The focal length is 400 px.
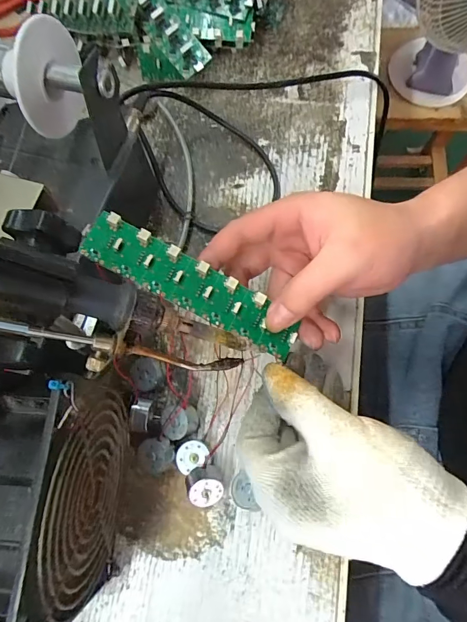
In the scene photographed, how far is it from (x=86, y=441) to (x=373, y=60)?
1.311ft

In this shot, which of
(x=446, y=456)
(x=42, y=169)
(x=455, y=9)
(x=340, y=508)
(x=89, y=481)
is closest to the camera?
(x=340, y=508)

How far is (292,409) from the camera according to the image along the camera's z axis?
0.681 feet

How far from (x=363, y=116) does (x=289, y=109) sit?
6.7 cm

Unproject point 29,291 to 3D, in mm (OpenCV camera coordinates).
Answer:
(-83, -8, 162)

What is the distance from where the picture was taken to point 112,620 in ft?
0.836

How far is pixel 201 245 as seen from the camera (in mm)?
330

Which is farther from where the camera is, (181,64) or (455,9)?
(455,9)

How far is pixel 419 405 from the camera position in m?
0.379

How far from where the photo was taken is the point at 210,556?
10.33 inches

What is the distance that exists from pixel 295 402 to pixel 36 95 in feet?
0.771

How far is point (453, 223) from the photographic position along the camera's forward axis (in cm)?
25.0

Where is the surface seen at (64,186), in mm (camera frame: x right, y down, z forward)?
(-115, -85, 270)

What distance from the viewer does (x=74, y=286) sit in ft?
0.564

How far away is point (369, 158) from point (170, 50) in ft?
0.661

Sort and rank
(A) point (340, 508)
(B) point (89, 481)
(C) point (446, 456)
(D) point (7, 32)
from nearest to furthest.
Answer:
(A) point (340, 508) < (B) point (89, 481) < (C) point (446, 456) < (D) point (7, 32)

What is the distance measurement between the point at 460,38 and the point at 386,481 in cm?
67.9

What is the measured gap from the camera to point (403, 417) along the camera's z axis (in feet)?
1.269

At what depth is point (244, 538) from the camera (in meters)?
0.265

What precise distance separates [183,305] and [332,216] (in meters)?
0.103

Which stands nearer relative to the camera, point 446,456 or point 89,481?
point 89,481

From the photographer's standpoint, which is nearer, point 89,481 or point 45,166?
point 89,481

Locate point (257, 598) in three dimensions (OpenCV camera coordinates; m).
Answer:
(0.015, 0.184, 0.253)
